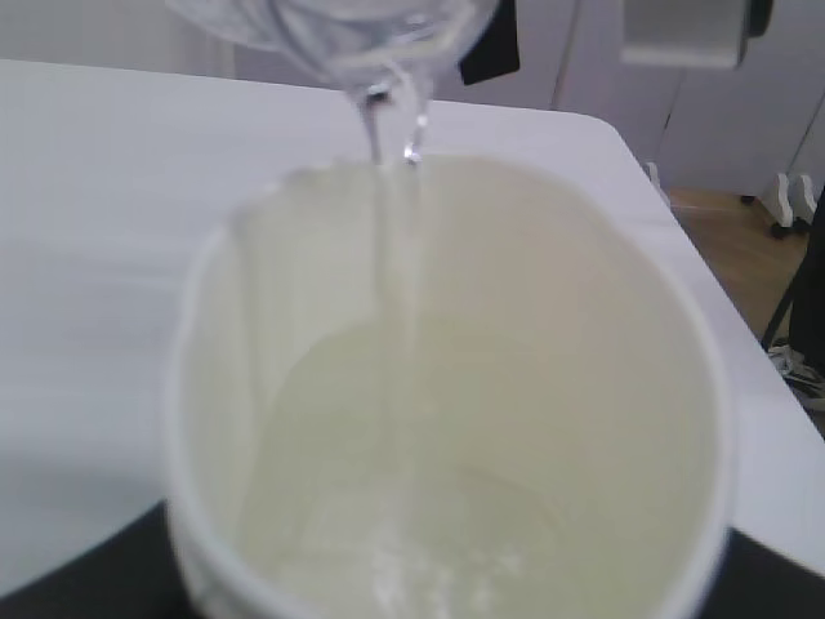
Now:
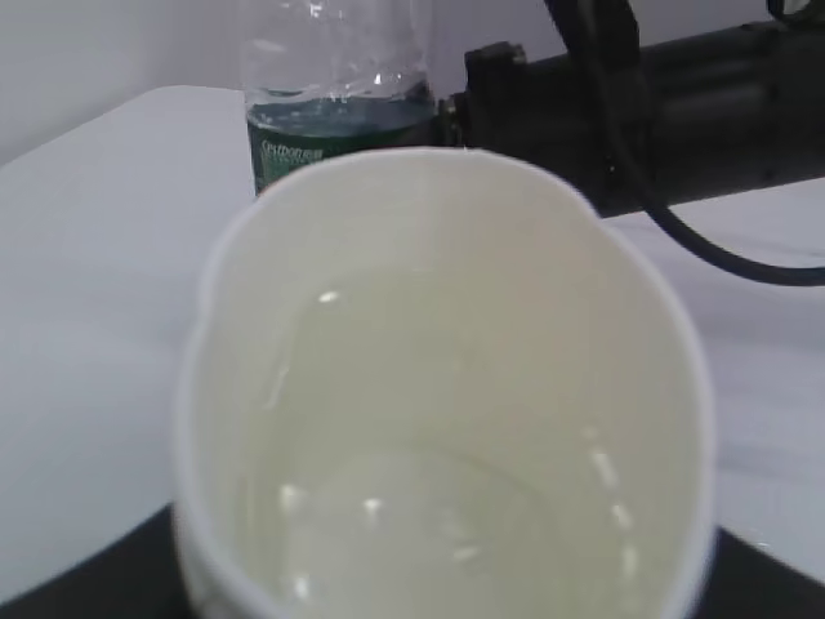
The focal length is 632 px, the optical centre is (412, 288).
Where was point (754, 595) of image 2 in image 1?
on the gripper
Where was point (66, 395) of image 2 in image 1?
out of view
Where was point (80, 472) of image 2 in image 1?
out of view
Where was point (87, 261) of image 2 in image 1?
out of view
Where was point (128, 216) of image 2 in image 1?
out of view
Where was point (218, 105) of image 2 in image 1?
out of view
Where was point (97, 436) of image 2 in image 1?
out of view
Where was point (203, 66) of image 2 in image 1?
out of view
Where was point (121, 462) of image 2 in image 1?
out of view
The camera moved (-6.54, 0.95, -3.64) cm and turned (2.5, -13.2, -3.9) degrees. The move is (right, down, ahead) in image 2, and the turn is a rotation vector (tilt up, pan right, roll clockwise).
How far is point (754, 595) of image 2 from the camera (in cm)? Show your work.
In image 1: it moves with the camera, so can't triangulate
Depth by eye ≈ 6.3 cm
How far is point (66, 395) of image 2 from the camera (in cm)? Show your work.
In image 1: out of view, so can't triangulate
Depth by eye ≈ 24.3 cm
